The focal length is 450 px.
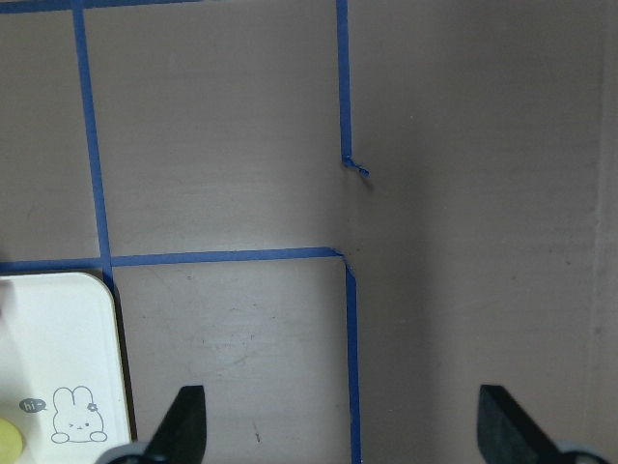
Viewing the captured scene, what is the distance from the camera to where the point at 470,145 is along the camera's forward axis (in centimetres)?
41.7

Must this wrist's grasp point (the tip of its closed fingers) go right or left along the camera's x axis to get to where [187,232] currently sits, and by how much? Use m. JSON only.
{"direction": "left", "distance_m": 0.132}

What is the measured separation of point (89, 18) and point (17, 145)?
13.6 centimetres

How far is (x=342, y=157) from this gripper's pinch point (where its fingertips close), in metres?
0.291

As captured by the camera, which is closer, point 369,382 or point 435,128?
point 435,128

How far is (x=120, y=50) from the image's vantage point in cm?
40.8

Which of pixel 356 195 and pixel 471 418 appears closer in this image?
pixel 356 195

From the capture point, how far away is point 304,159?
0.421 meters

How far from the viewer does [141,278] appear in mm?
441

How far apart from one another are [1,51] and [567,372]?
2.051ft

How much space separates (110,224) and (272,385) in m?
0.226

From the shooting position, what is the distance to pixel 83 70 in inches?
16.16

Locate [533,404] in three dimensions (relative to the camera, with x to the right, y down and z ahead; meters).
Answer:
(0.227, 0.174, 0.456)

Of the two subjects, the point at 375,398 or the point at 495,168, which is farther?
the point at 375,398

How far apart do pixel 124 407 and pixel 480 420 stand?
1.363 ft

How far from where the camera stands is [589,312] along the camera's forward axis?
441 millimetres

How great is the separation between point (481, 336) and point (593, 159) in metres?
0.199

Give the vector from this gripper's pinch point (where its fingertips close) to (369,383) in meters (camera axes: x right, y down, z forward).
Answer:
(0.046, 0.094, 0.295)

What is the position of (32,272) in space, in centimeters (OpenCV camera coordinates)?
(-27.6, 3.8, 44.2)

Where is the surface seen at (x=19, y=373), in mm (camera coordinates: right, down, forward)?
(-298, 143, 456)

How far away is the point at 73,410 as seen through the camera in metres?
0.461

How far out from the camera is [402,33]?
0.402m

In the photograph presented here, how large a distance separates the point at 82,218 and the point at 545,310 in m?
0.460

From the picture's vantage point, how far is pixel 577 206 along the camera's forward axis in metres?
0.425

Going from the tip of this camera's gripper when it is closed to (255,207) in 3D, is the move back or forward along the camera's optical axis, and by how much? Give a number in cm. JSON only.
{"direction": "forward", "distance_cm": 26.9}
